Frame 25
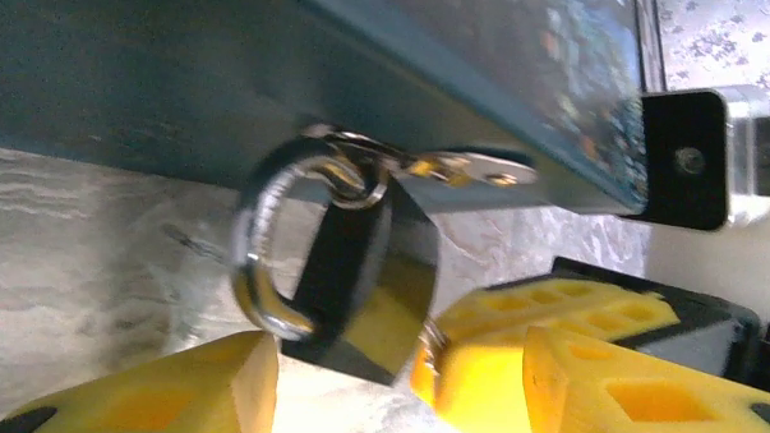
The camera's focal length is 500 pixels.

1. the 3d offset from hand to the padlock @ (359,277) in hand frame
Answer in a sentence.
From the current fingertip position, the padlock @ (359,277) is reached by moving 0.7 centimeters to the left, 1.9 centimeters up and 0.0 centimeters back.
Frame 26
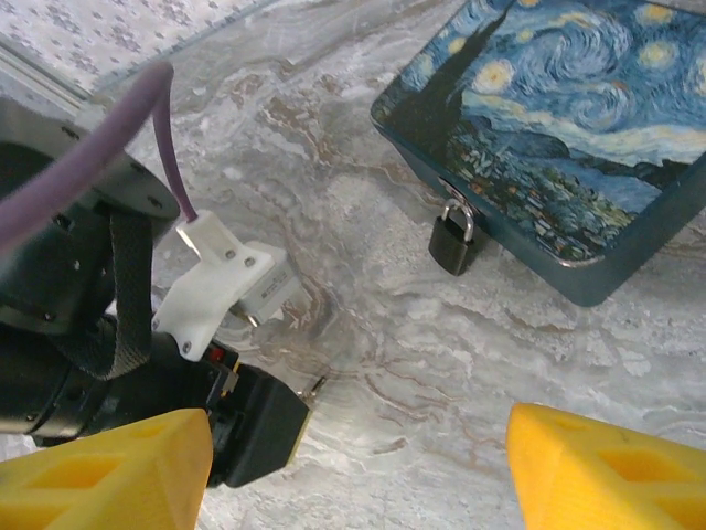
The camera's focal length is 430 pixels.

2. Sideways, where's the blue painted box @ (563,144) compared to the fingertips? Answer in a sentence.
The TCP must translate sideways to align with the blue painted box @ (563,144), by 10.1 centimeters to the right.
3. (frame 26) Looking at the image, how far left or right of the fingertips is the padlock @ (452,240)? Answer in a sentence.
The lateral shift required before the jaws line up with the padlock @ (452,240) is 6.2 centimeters to the right.
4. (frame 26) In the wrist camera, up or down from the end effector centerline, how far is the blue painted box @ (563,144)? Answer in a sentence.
For the arm to point straight at the blue painted box @ (563,144), its up/down shift in the gripper's own frame is 3.7 centimeters up.
